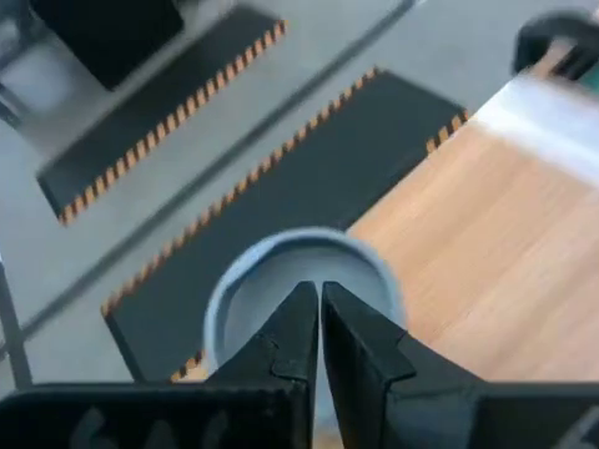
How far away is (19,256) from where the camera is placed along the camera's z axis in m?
1.742

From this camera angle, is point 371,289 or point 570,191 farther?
point 570,191

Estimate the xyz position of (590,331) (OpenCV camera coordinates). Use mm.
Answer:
(122, 45, 173)

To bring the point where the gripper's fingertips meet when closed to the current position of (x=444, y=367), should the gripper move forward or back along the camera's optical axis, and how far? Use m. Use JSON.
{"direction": "back", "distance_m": 0.047}

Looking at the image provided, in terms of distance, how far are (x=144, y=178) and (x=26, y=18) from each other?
4.578 feet

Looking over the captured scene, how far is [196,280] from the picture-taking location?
4.609 ft

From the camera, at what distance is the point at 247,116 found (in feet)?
5.670

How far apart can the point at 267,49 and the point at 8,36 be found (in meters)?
1.615

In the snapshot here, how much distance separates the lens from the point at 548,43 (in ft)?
1.346

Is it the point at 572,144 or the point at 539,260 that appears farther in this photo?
the point at 572,144

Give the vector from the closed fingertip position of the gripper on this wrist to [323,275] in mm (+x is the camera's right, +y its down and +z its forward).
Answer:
(2, -4, 19)

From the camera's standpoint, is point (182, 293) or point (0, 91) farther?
point (0, 91)

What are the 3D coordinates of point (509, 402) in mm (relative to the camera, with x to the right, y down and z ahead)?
(18, 16, 36)

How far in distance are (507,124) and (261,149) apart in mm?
1431

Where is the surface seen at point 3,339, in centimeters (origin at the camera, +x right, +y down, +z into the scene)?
(-118.4, 46.0, 154.2)

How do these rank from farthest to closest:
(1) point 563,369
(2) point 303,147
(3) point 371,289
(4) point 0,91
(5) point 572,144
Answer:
(4) point 0,91 > (2) point 303,147 > (5) point 572,144 > (1) point 563,369 > (3) point 371,289

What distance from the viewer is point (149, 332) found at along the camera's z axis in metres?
1.365

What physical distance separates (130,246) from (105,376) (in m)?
0.494

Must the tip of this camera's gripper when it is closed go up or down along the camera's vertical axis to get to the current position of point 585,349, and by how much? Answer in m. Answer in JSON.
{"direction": "down", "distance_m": 0.032}

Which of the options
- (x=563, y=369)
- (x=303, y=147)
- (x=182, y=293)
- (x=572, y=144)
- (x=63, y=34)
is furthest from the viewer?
(x=63, y=34)

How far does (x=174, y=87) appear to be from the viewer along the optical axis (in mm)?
1984

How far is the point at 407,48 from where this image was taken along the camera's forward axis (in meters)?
1.651

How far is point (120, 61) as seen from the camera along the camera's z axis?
82.61 inches

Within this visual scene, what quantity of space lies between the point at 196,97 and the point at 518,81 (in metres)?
1.833

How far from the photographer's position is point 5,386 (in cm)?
143.7

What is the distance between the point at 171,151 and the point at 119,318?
0.752m

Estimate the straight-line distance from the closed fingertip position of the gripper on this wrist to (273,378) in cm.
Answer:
5.2
